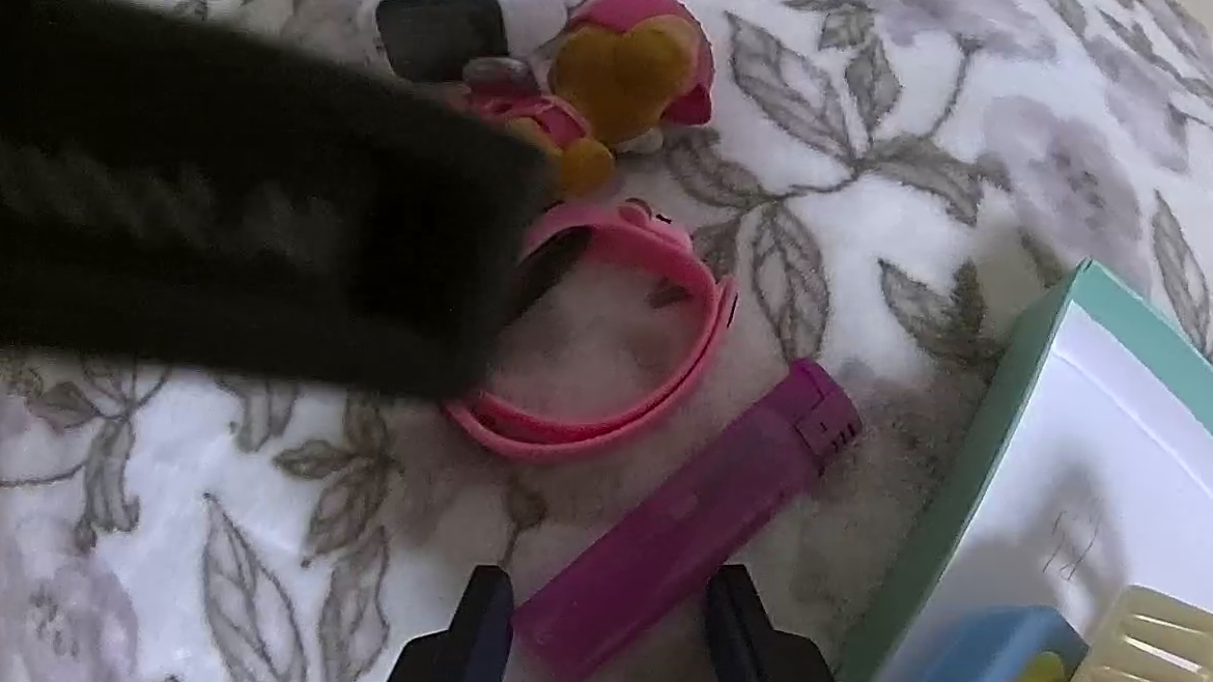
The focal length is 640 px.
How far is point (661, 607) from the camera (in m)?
0.118
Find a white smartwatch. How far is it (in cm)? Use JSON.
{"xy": [472, 7], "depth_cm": 13.5}
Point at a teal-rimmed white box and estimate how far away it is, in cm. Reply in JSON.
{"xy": [959, 505], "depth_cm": 10.2}
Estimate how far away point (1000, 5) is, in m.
0.162
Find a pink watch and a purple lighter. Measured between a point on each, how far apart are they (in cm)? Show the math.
Pink watch: at (648, 349), depth ≈ 13.7 cm
Purple lighter: at (689, 515), depth ≈ 12.0 cm
Difference across the image ≈ 3.4 cm
Depth difference = 13.7 - 12.0 = 1.7 cm
Straight-line distance = sqrt(difference across the image^2 + depth difference^2) = sqrt(3.4^2 + 1.7^2) = 3.8 cm
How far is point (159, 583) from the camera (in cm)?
12.8
